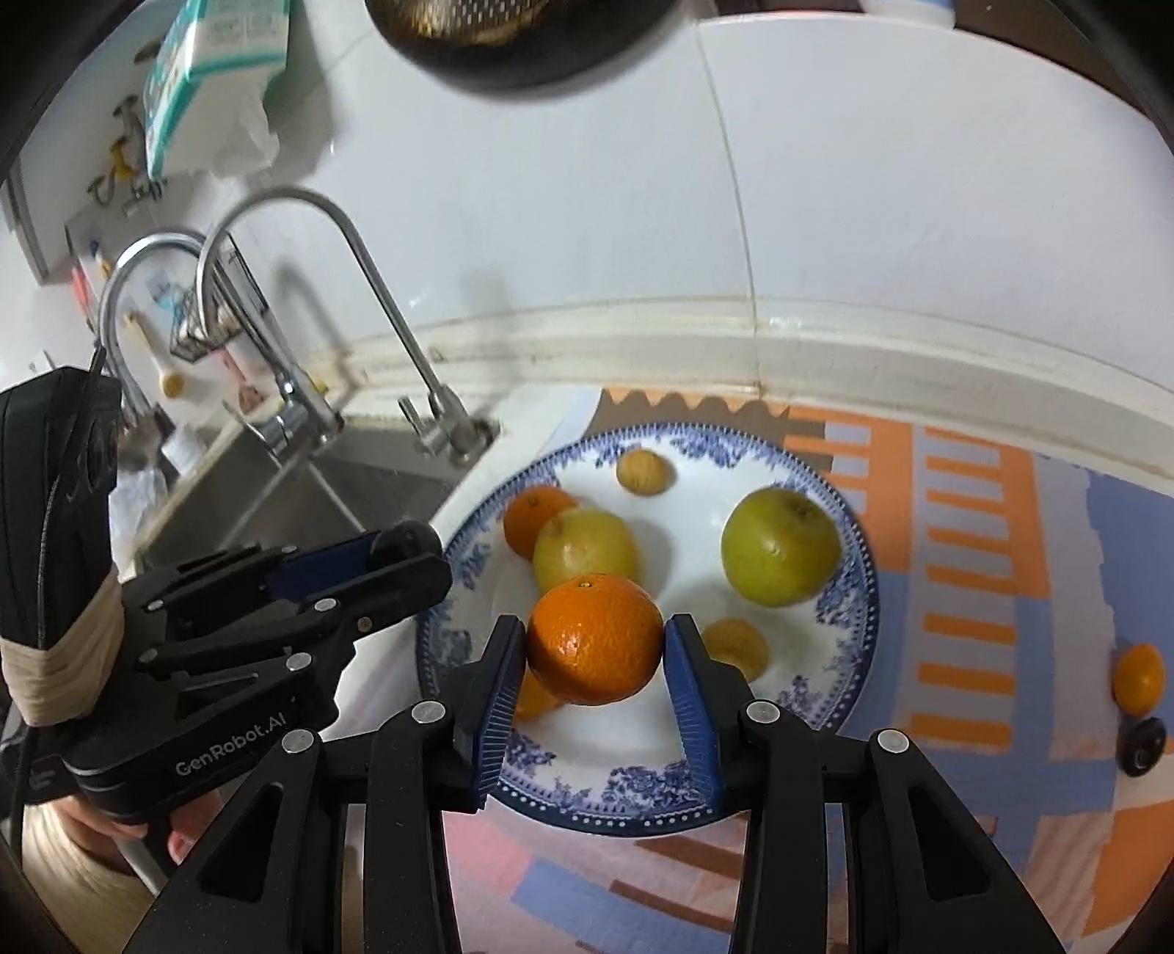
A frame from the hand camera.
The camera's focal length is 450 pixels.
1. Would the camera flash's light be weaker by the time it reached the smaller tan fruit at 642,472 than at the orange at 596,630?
yes
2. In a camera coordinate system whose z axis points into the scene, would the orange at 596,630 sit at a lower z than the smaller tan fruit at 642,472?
yes
